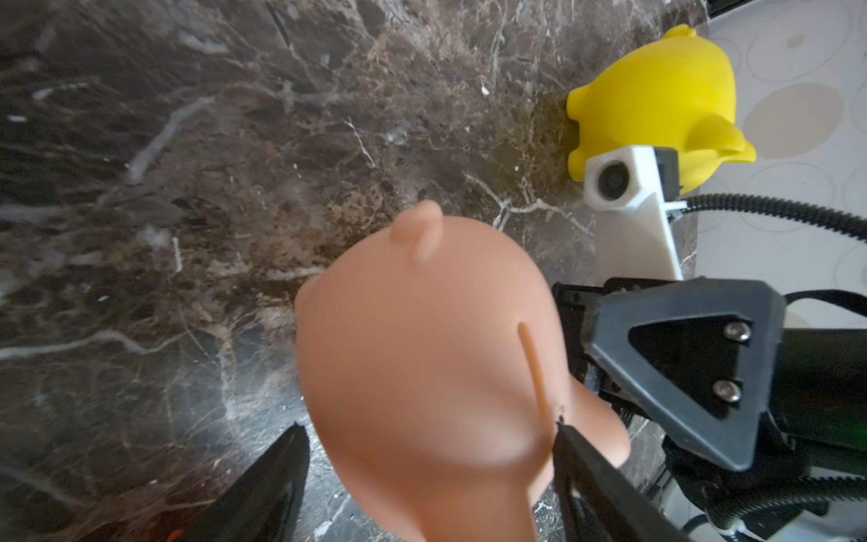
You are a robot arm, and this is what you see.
Say how far the tool tip is from the yellow piggy bank. (Unit: cm)

25.7

